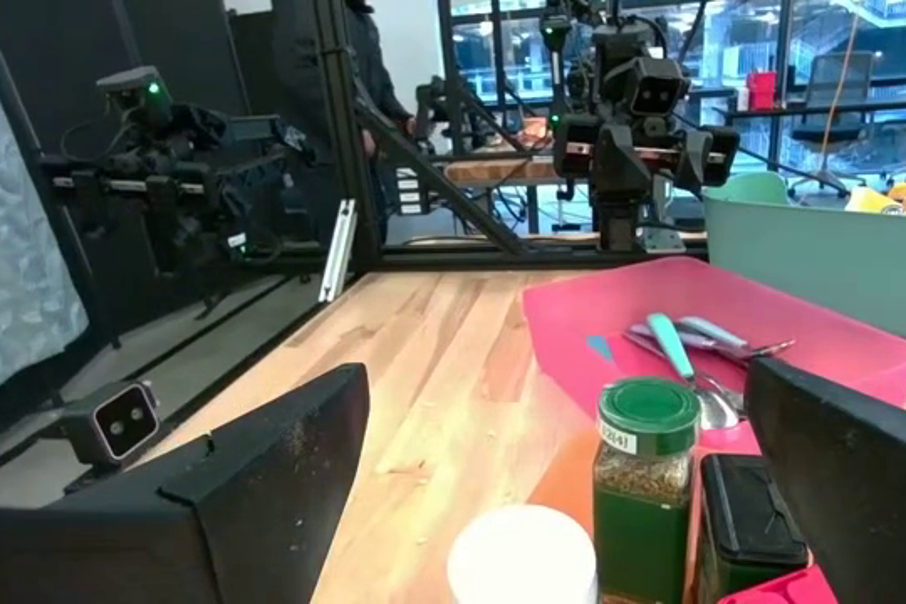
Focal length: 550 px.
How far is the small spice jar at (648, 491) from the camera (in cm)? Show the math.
Physical span ≈ 4.0 cm
Edge pixels: (594, 487), (689, 495)
Apparent span = √((689 - 594)² + (495 - 487)²) = 95 px
Depth = focal length × physical span / apparent span = 550 × 4.0 / 95 = 23.2 cm
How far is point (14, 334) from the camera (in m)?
2.102
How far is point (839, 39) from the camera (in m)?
3.537
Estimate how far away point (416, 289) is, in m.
0.716
